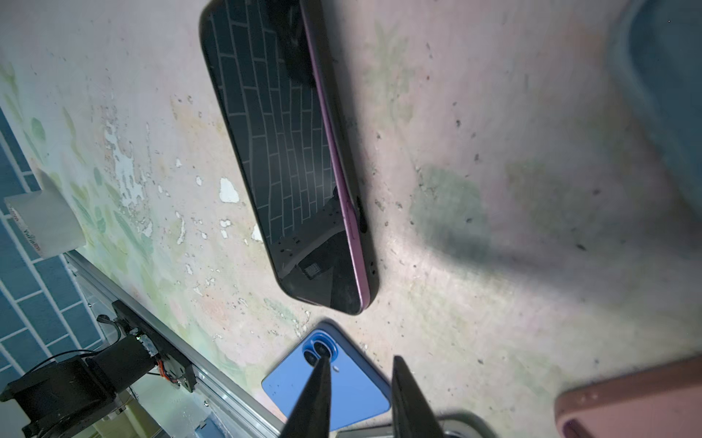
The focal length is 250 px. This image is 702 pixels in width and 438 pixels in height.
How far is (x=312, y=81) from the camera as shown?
0.348 feet

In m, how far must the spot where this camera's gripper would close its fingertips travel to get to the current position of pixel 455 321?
0.059

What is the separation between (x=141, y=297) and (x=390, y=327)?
15.61 inches

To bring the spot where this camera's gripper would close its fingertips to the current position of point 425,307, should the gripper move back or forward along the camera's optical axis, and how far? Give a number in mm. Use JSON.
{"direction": "forward", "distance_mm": 35}

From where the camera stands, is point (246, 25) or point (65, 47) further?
point (65, 47)

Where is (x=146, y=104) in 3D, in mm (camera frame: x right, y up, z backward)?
(-154, 86, -181)

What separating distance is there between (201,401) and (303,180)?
46.1 cm

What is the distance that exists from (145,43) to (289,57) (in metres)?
0.127

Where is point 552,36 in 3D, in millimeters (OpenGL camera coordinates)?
(57, 53, -73)

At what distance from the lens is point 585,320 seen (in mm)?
96

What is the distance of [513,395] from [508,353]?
0.085ft

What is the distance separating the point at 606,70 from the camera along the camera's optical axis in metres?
0.070

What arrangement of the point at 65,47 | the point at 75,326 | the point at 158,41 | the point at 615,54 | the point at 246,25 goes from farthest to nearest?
the point at 75,326 > the point at 65,47 > the point at 158,41 > the point at 246,25 > the point at 615,54

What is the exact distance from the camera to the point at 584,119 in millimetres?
76

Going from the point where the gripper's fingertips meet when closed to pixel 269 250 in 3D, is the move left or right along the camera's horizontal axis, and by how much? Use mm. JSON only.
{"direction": "left", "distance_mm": 49}

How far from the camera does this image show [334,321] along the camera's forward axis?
6.66 inches

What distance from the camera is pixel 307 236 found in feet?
0.434

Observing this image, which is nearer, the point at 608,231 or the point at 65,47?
the point at 608,231

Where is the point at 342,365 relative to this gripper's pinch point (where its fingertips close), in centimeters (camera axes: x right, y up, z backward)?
(-0.9, -3.8, -7.6)

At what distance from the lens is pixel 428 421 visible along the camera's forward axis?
0.065 m

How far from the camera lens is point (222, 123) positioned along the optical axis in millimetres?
151

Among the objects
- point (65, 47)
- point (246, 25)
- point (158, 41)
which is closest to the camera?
point (246, 25)

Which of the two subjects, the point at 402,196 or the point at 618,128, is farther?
the point at 402,196

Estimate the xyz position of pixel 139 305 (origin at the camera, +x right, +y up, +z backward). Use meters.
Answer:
(-0.340, -0.111, -0.385)

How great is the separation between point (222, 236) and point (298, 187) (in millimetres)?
110

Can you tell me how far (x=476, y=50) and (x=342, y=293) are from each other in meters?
0.114

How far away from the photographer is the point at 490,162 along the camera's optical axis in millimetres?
92
